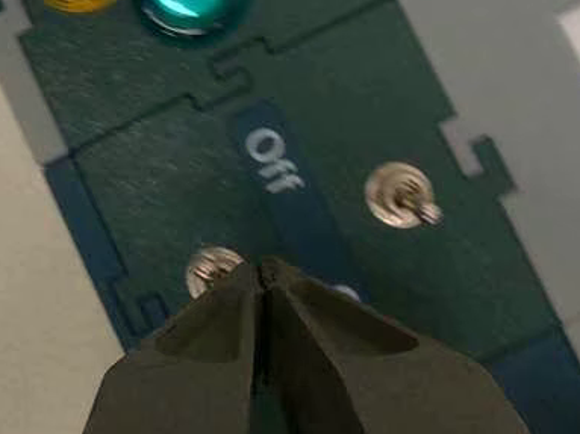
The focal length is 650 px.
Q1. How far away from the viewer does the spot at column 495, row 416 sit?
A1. I'd say 7.8 centimeters.

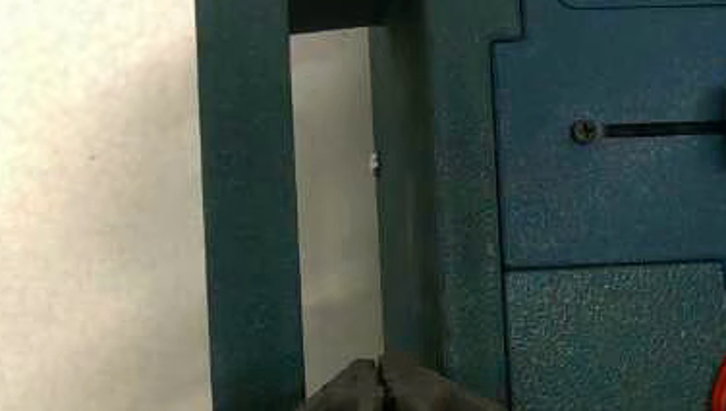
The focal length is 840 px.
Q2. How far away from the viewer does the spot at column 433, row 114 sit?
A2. I'd say 13.6 centimeters.

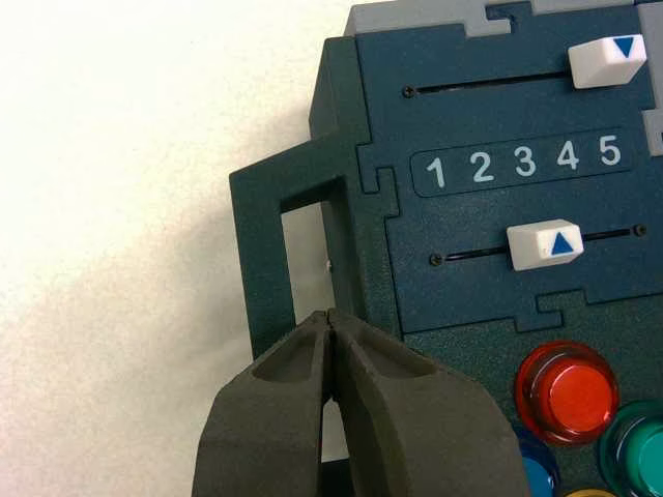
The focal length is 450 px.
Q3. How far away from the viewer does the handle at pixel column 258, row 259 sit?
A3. I'd say 13.8 centimeters.

